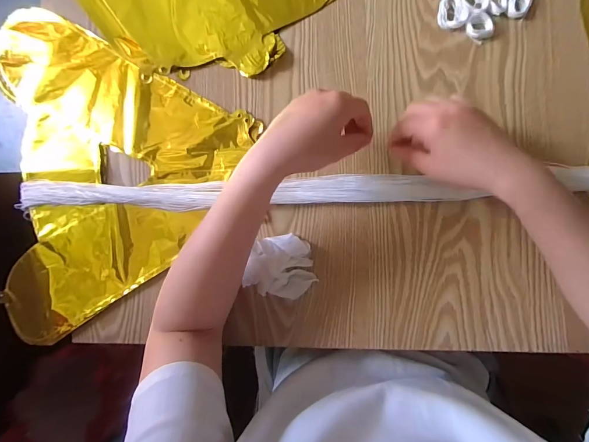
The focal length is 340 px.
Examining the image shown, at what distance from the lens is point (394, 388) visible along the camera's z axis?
30.8 centimetres

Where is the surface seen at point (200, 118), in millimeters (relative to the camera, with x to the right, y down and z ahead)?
(-110, -121, 409)

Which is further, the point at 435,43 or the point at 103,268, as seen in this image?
the point at 103,268

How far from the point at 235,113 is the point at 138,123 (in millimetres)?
120

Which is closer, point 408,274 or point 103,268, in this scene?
point 408,274

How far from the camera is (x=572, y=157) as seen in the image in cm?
35.6

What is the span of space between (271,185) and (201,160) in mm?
155

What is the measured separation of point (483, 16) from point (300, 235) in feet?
1.037

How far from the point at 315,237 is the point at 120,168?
253 mm

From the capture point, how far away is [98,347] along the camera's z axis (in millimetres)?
1050

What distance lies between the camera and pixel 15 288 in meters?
0.456

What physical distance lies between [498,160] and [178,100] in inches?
13.78

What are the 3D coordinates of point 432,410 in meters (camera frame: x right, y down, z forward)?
(0.117, 0.159, 0.281)

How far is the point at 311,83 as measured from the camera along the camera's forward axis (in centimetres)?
39.9

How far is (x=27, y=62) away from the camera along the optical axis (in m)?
0.463

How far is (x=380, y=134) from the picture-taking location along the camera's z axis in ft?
1.251

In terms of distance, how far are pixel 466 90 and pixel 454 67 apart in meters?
0.029

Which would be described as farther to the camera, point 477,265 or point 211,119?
point 211,119

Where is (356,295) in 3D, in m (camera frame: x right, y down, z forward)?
(0.071, 0.085, 0.386)

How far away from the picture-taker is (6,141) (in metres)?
0.474

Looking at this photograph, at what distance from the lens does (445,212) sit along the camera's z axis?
0.374 metres
